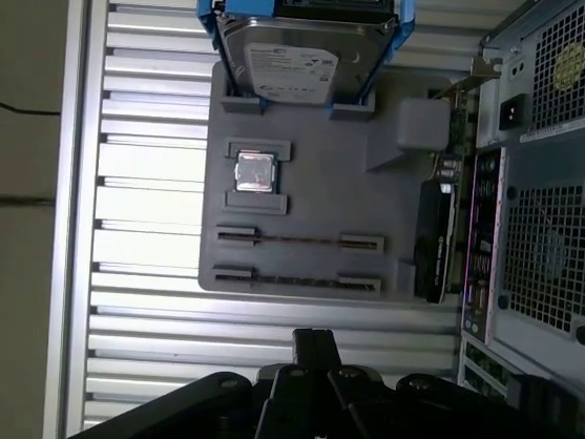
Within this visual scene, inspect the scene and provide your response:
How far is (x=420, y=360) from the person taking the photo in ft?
1.26

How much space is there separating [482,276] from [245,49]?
0.26 metres

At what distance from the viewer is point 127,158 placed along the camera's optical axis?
0.37 metres

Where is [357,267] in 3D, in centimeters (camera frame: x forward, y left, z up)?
(37.3, -5.8, -4.3)

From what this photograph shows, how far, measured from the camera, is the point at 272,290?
0.37m

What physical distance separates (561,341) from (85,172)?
38.7 cm

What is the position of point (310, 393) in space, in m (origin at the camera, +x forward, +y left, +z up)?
(0.102, -0.004, -0.043)

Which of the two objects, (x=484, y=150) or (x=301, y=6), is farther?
(x=484, y=150)

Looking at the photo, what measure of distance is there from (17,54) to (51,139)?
26.2cm

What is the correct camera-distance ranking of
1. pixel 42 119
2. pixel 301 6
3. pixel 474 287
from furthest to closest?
pixel 42 119, pixel 474 287, pixel 301 6

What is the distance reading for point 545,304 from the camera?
0.872 feet

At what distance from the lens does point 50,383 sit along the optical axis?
0.38 metres

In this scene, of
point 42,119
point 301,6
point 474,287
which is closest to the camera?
point 301,6

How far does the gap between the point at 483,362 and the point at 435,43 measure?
0.28 metres

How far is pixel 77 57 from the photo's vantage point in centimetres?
36.9

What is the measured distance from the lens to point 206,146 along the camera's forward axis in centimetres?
37.4

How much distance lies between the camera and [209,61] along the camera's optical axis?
37.4 cm

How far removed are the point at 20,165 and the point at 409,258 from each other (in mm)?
1192

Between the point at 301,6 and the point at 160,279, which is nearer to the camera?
the point at 301,6

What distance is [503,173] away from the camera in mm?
323

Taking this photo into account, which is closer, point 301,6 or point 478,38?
point 301,6

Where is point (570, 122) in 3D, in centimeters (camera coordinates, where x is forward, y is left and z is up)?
(25.2, -16.9, 5.9)

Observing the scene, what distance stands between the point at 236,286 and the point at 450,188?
0.632 feet
